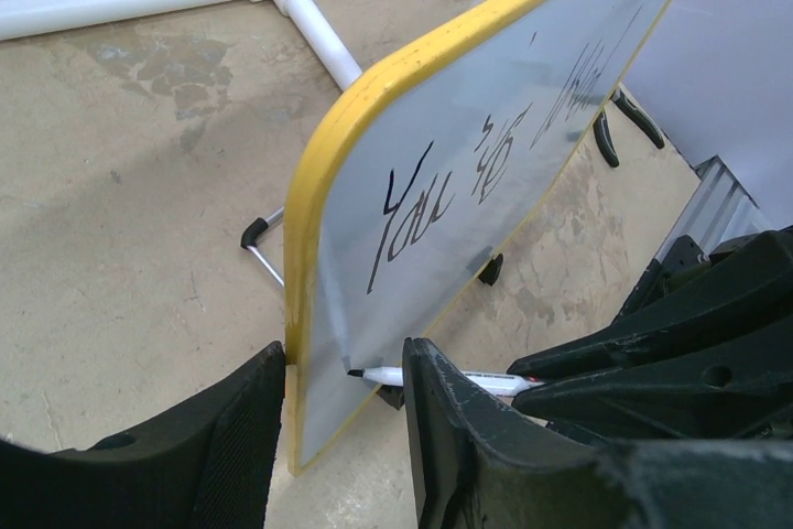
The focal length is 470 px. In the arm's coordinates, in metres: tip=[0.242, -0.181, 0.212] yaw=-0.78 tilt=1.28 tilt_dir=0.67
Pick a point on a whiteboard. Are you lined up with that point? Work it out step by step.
Whiteboard: at (443, 143)
Where the gripper would land if lowered vertically: (334, 358)
Offset right in the image ≈ 0.007 m
Offset up in the image ≈ 0.043 m
Image right, in the arm's axes = (cos(yaw), sin(yaw)) = (cos(-0.78), sin(-0.78)) = (0.711, -0.703)
Image up, in the arm's axes = (-sin(yaw), cos(yaw)) = (0.703, 0.711)
Move = offset right × image right + offset up × image up = 0.007 × (0.711, -0.703) + 0.043 × (0.703, 0.711) = (0.035, 0.026) m
New position = tip + move = (0.242, -0.181) + (0.035, 0.026) = (0.277, -0.155) m
Distance to move = √(0.035² + 0.026²) = 0.044 m
Lined up (within 0.02 m)? 0.044 ≥ 0.02, so no
